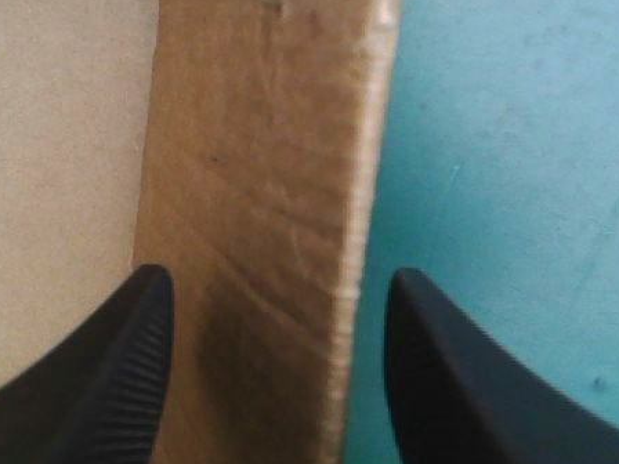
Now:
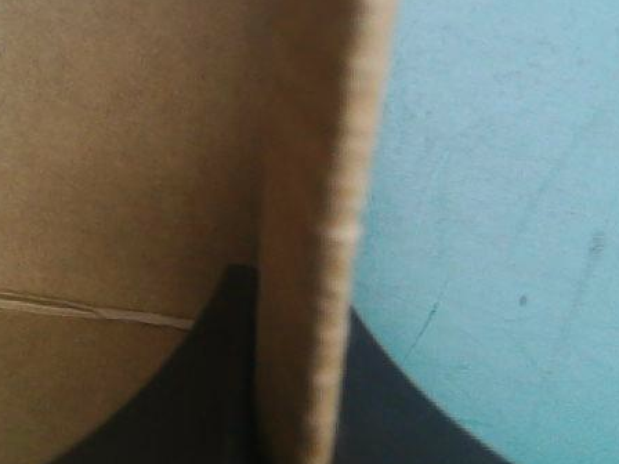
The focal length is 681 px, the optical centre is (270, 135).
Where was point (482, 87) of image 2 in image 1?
[504, 59]
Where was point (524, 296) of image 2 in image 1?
[593, 376]
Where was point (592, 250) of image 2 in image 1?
out of view
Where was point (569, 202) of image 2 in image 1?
out of view
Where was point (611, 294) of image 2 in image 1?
out of view
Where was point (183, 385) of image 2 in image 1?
on the gripper
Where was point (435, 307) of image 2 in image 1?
hidden
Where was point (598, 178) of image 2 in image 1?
out of view
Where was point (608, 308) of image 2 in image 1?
out of view
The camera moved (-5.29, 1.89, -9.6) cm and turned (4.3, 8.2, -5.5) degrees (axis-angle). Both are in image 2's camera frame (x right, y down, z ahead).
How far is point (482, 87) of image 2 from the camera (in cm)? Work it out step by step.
In image 1: (504, 59)
Lens distortion: small
Corrected for the turn = (504, 59) rotated by (-4.3, -8.2, 5.5) degrees = (402, 130)
Disparity in x = 402 - 482 = -80 px
Pixels from centre = 402 - 270 = 132 px
Depth = (focal length · move right - pixels from centre · move ahead) / disparity = (681 · (-5.29) - 132 · (-9.6)) / (-80) = (-3602.49 - (-1267.2)) / (-80) = -2335.29 / (-80) = 29.2 cm
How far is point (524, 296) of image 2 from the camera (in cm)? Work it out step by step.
In image 1: (593, 376)
Lens distortion: small
Corrected for the turn = (593, 376) rotated by (-4.3, -8.2, 5.5) degrees = (463, 445)
Disparity in y = 445 - 296 = 149 px
Pixels from centre = 445 - 135 = 310 px
Depth = (focal length · move down - pixels from centre · move ahead) / disparity = (681 · 1.89 - 310 · (-9.6)) / 149 = (1287.09 - (-2976)) / 149 = 4263.09 / 149 = 28.6 cm
